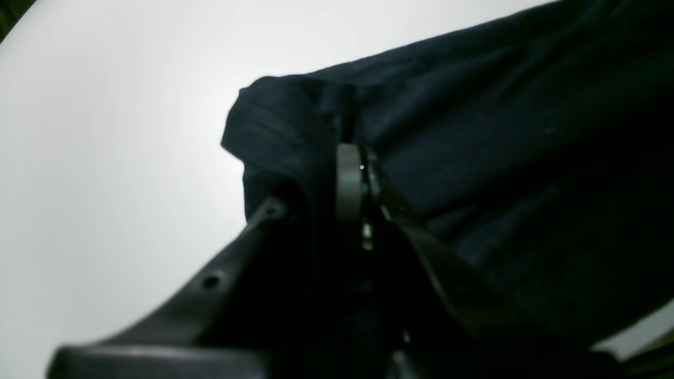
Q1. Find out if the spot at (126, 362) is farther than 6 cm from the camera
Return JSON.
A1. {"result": false}

